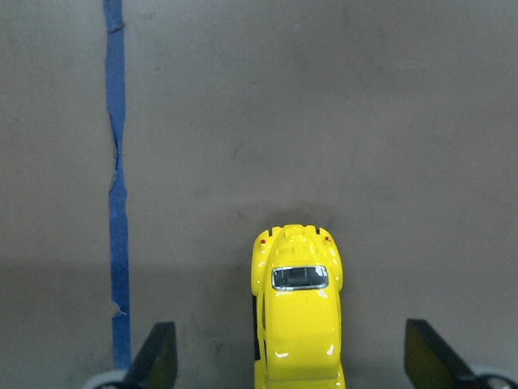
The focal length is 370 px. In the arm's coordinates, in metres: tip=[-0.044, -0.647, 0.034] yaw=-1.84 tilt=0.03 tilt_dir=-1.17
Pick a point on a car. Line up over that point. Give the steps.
Car: pixel (298, 324)
Where the gripper would land: (289, 332)
Error right in the image ≈ 0.003 m
Error up in the image ≈ 0.007 m
Image right, in the arm's axes = (cos(yaw), sin(yaw)) = (cos(-1.84), sin(-1.84)) = (-0.266, -0.964)
Image up, in the arm's axes = (-sin(yaw), cos(yaw)) = (0.964, -0.266)
Move = error right · image right + error up · image up = 0.003 · (-0.266, -0.964) + 0.007 · (0.964, -0.266) = (0.006, -0.005) m
New position = tip + move = (-0.044, -0.647) + (0.006, -0.005) = (-0.038, -0.652) m
Distance to move = √(0.006² + (-0.005)²) = 0.008 m
Lined up before moving (within 0.02 m)? 0.008 < 0.02, so yes
